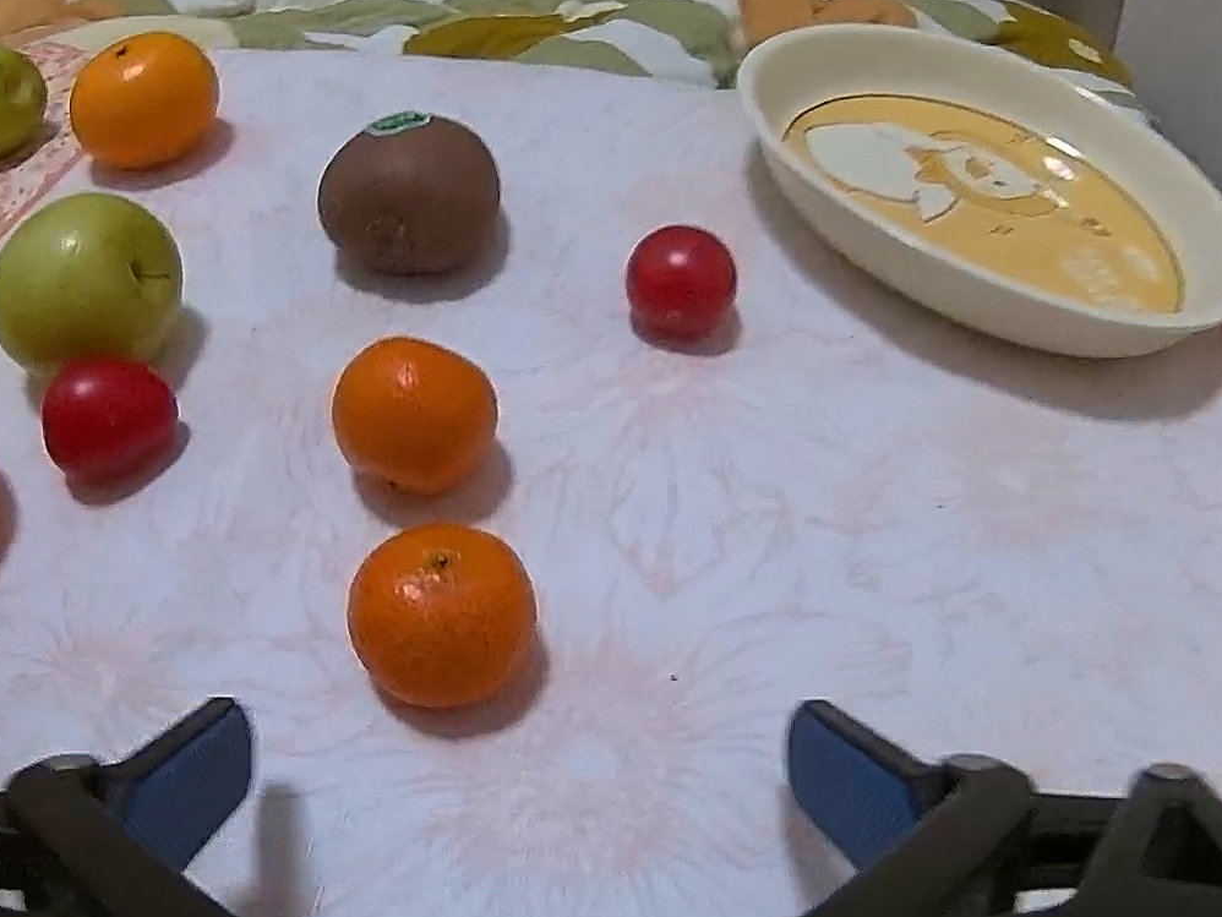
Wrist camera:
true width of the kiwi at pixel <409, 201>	5.2 cm
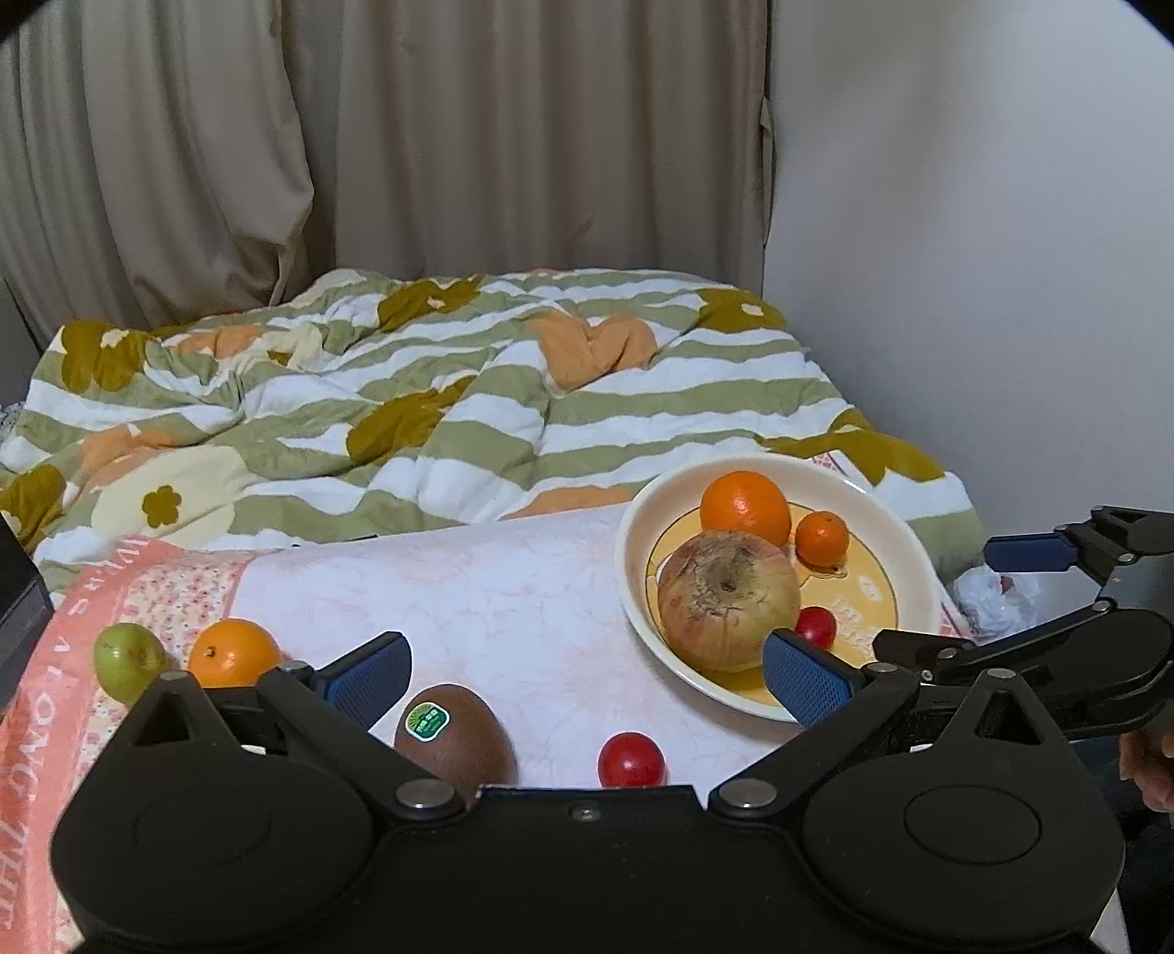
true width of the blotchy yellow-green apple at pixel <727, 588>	6.9 cm
